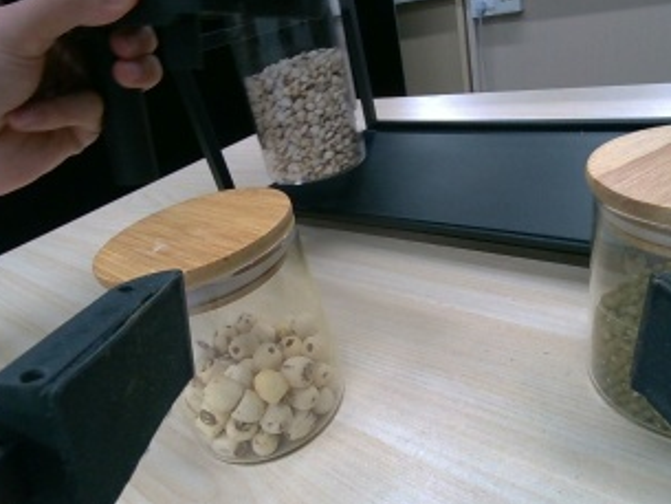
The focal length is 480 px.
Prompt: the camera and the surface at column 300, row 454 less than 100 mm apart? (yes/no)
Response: No

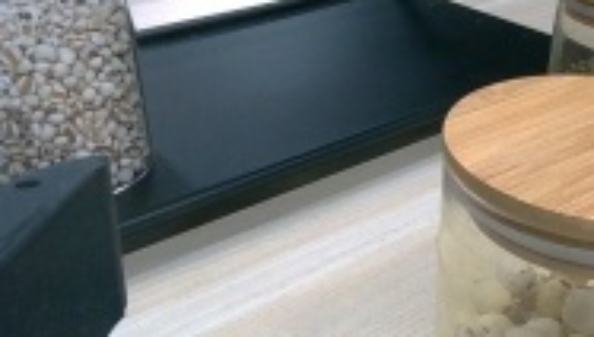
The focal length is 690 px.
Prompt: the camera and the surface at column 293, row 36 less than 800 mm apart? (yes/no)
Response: Yes

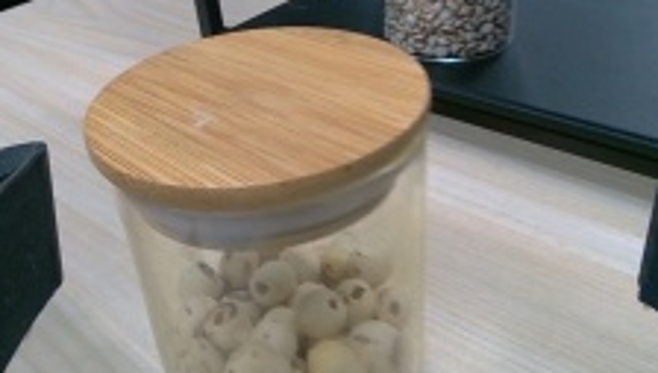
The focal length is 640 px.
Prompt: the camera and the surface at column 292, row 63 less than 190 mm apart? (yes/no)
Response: Yes

